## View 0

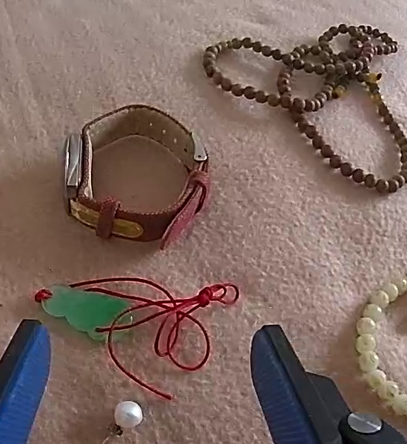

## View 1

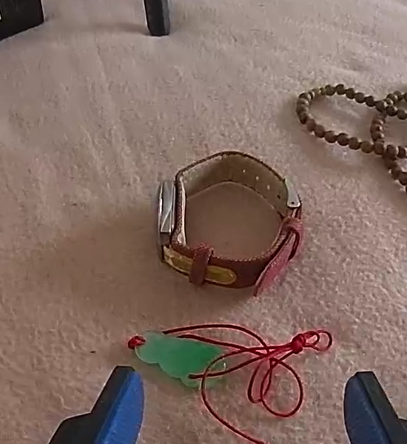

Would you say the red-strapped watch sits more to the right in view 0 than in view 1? No.
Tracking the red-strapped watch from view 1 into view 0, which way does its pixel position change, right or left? Left.
